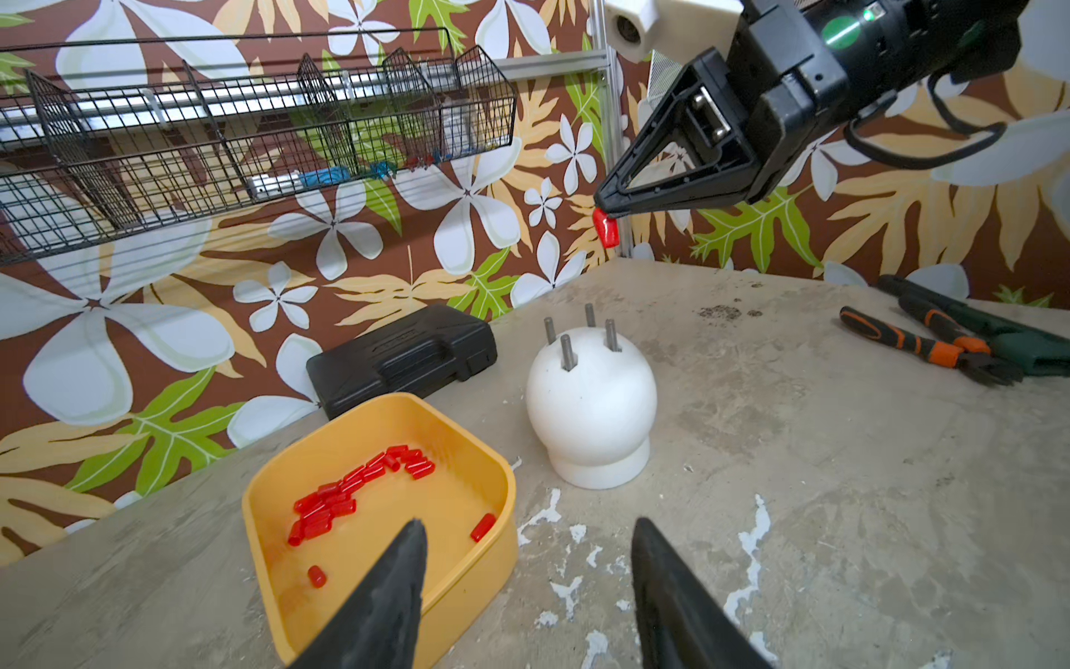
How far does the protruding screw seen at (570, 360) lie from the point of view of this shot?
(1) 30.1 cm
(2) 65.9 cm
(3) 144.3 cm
1

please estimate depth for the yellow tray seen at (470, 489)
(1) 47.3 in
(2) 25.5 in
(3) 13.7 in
3

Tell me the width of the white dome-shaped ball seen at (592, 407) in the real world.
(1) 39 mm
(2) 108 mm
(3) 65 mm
2

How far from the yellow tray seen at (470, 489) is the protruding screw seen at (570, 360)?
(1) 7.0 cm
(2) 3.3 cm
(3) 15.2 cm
3

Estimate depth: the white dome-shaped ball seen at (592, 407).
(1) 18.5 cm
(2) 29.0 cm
2

